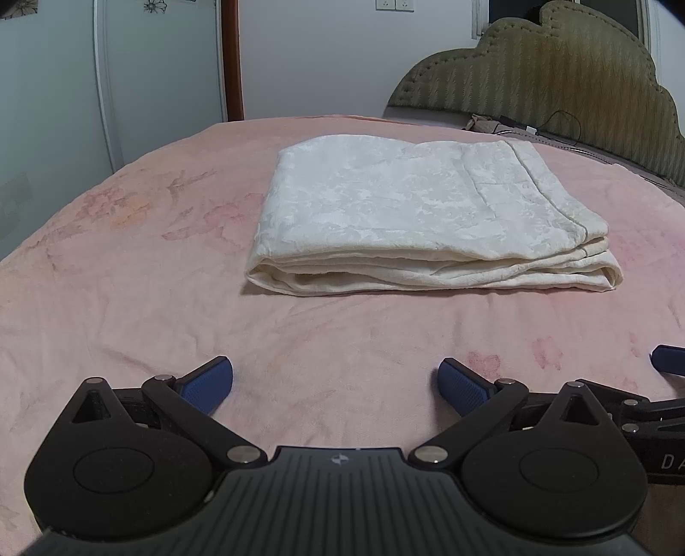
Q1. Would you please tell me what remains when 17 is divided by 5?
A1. The remainder is 2.

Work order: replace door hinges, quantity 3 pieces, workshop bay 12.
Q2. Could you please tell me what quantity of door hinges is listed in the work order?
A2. The work order lists 3 pieces.

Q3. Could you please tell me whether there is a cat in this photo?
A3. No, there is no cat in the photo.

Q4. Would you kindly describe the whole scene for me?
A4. A folded white patterned cloth lies on a pink surface that looks like a bed, with a scalloped, padded headboard behind it. Pale panels and a light-coloured wall are in the background. Black gripper parts with dark blue tips are visible in the foreground.

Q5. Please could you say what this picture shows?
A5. The picture shows a folded white fabric on a pink bed covering, seen from behind a black robotic gripper.

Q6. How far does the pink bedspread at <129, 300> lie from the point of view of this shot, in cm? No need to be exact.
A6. Somewhere near 17 cm.

